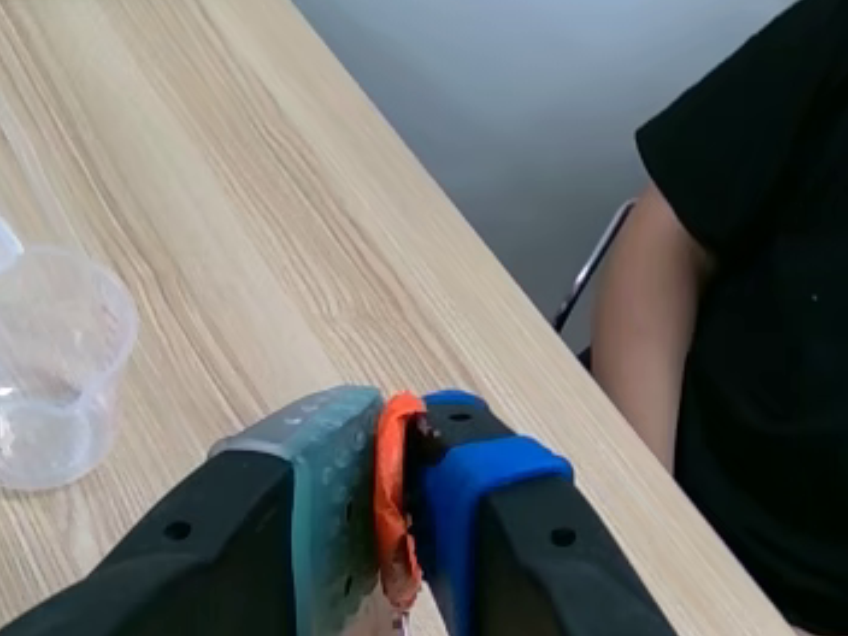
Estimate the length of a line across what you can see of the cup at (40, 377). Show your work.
True span ≈ 11.3 cm
Edges: (36, 247), (45, 488)
Apparent span = sqrt((45 - 36)^2 + (488 - 247)^2) = 241 px
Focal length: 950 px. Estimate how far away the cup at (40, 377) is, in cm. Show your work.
Distance = focal length * true span / apparent span = 950 * 11.3 / 241 = 44.5 cm
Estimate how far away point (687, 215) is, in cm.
74.1
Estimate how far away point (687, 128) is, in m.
0.729
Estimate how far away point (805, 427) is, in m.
0.679
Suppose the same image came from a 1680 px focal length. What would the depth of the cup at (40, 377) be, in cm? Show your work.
Distance = focal length * true span / apparent span = 1680 * 11.3 / 241 = 78.8 cm
